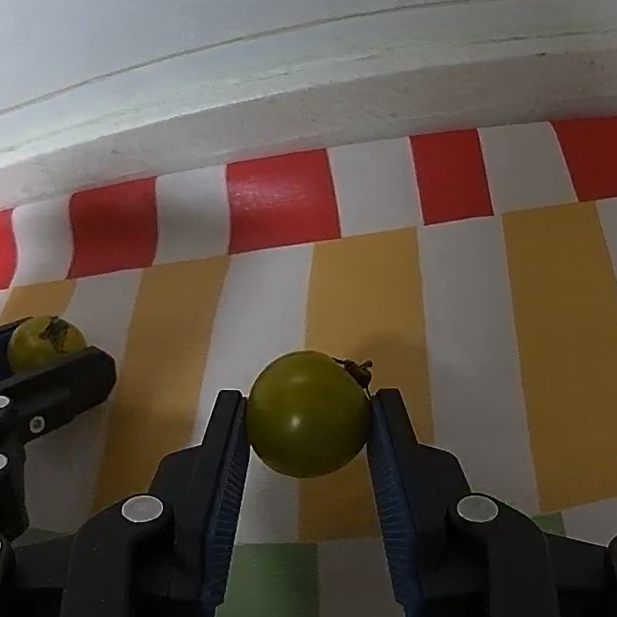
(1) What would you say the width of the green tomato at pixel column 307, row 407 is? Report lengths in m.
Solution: 0.026 meters
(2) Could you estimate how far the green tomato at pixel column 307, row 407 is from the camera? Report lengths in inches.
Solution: 4.2 inches
